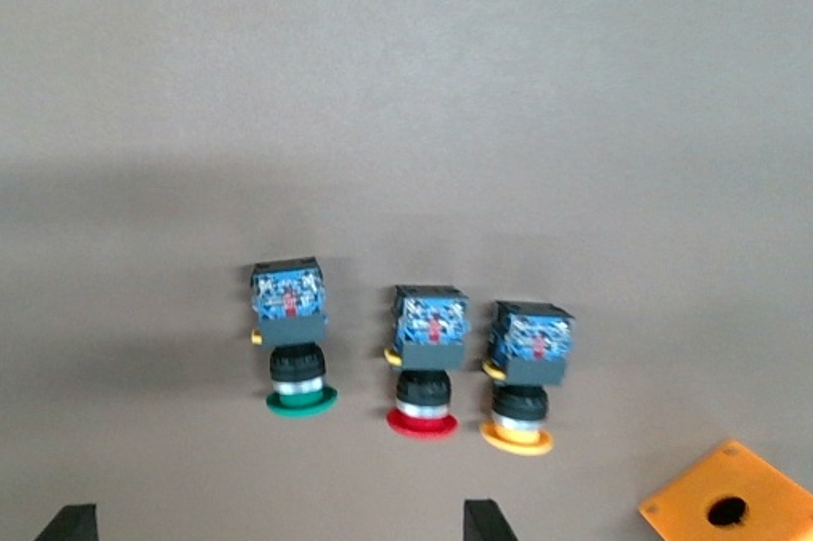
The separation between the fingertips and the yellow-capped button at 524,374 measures 0.192 metres.
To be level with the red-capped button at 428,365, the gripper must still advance 0.151 metres.
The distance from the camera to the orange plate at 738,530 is 0.326 metres.
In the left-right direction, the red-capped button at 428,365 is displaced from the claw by 0.066 metres to the right.
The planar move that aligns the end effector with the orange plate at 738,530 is 0.233 metres to the right and 0.088 metres down.
